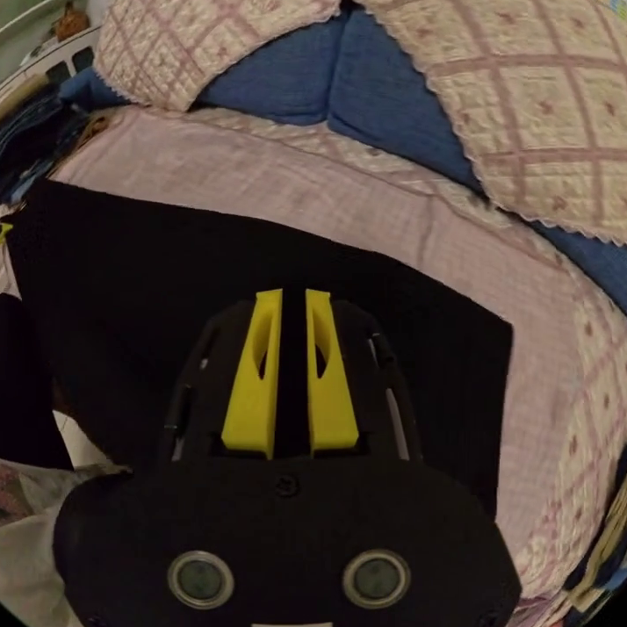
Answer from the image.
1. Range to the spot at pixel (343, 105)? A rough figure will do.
Roughly 48 centimetres
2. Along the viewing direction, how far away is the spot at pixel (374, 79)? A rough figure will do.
Roughly 38 centimetres
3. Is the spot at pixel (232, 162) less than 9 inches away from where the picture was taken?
No
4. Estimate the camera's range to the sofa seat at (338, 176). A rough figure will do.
Roughly 48 centimetres
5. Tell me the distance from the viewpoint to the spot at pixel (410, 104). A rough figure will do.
Roughly 38 centimetres
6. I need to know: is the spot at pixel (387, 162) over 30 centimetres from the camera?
Yes
